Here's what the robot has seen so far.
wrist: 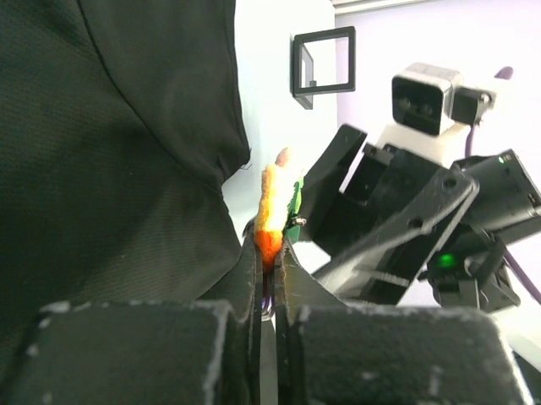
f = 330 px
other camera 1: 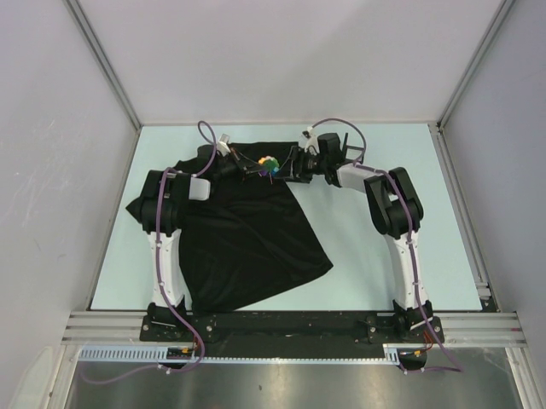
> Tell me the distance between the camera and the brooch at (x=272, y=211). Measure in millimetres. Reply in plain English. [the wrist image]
The estimated depth of the brooch at (x=272, y=211) from the camera is 128 millimeters.
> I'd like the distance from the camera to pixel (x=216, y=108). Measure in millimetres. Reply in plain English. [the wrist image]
The distance from the camera to pixel (x=216, y=108) comes out to 215 millimeters.
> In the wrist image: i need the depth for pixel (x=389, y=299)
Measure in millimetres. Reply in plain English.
Relative to the camera, pixel (x=389, y=299) sits at a depth of 214 millimeters.
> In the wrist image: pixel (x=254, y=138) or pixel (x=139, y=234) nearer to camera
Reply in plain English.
Between pixel (x=139, y=234) and pixel (x=254, y=138), the nearer to the camera turns out to be pixel (x=139, y=234).
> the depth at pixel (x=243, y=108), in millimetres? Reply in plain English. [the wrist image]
The camera is separated from pixel (x=243, y=108) by 259 millimeters.
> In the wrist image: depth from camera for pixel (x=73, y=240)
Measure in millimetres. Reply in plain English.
Measured from the camera, pixel (x=73, y=240) is 115 millimeters away.
